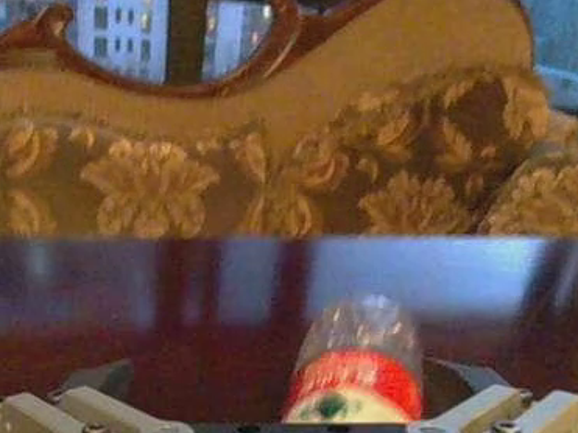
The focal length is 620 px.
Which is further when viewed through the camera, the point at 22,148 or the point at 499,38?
the point at 499,38

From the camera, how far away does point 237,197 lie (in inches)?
54.28

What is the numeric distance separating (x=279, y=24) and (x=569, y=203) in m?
0.78

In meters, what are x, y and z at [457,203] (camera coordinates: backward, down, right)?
(-1.464, -0.031, 0.389)

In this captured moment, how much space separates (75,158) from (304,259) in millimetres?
885

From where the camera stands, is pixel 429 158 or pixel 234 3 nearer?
pixel 429 158

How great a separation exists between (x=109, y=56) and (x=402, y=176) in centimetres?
115.3

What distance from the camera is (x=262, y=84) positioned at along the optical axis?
153.0 cm

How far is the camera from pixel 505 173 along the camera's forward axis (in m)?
1.48

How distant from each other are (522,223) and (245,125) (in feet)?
2.09

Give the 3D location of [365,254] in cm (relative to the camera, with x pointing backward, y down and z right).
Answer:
(-48.9, 3.0, 5.9)

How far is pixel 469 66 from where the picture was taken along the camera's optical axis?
4.740 feet

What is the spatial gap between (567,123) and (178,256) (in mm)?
1347

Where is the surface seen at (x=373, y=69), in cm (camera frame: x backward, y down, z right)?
(-155.3, -36.5, 20.6)

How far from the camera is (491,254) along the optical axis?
0.52m

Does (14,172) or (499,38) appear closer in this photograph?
(14,172)

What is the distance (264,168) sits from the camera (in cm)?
142.9

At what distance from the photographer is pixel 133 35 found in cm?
204.7

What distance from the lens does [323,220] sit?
4.542ft

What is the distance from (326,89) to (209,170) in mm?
394

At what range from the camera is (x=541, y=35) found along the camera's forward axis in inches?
99.46
